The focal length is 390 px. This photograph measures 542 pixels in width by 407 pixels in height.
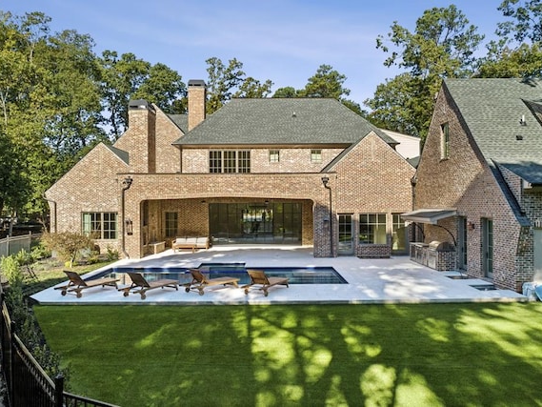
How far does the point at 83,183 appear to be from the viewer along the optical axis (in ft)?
69.9

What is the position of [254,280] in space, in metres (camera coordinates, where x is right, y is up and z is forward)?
(-0.50, -2.38, 11.91)

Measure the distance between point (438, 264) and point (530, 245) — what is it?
13.3 ft

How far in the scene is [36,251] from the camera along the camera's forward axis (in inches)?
749

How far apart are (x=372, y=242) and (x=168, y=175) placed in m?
11.0

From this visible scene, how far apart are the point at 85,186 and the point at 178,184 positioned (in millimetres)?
5854

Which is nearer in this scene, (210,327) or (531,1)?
(210,327)

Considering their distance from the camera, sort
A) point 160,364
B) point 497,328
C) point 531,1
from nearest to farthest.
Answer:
point 160,364 < point 497,328 < point 531,1

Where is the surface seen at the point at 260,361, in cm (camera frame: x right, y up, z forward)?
(-19, -286, 699)

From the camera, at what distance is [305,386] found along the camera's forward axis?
6055mm

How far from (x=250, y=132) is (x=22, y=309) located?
58.8 feet

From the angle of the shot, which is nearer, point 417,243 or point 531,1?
point 417,243

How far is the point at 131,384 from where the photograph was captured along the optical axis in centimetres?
611

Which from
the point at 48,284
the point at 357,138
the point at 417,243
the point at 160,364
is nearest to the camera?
the point at 160,364

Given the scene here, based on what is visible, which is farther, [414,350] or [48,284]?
[48,284]

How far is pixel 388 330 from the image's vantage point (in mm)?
8590

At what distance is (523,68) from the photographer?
107 ft

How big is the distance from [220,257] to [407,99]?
1194 inches

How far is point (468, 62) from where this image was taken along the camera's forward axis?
40721 millimetres

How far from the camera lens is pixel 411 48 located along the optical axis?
38.0 m

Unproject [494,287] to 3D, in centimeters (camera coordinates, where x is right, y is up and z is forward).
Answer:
(726, -272, 1254)

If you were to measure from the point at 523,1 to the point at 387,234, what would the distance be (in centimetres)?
2875

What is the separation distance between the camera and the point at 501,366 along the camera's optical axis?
6.74 meters
